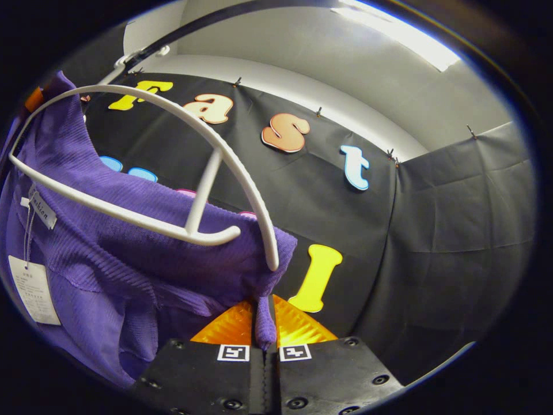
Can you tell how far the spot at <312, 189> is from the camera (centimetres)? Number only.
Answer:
70.3
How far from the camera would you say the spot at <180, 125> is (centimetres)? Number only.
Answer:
59.2
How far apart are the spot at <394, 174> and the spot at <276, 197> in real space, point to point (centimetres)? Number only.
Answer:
79.8
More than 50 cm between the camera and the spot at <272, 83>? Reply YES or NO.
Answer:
YES
